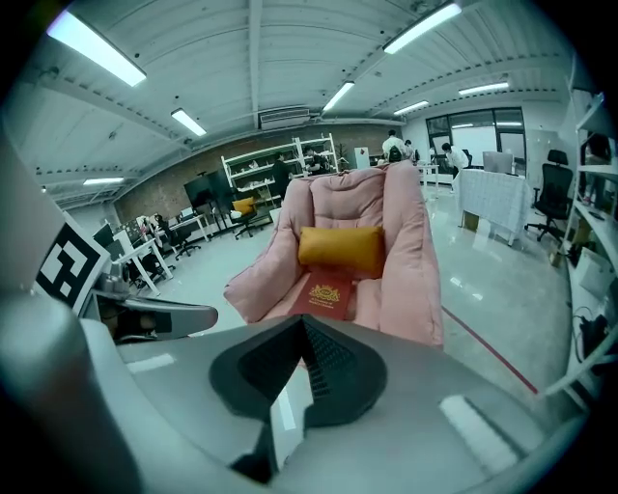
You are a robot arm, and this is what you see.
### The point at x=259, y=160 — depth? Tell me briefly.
360.6 centimetres or so.

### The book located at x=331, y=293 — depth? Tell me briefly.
49.4 centimetres or so.

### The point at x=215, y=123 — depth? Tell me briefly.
254.5 centimetres or so.

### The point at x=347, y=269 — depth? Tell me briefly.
57.9 centimetres or so.

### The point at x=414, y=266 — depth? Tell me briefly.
33.1 centimetres or so.

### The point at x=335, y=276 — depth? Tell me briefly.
57.1 centimetres or so.

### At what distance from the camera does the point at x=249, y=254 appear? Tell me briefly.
I'd estimate 227.1 centimetres.

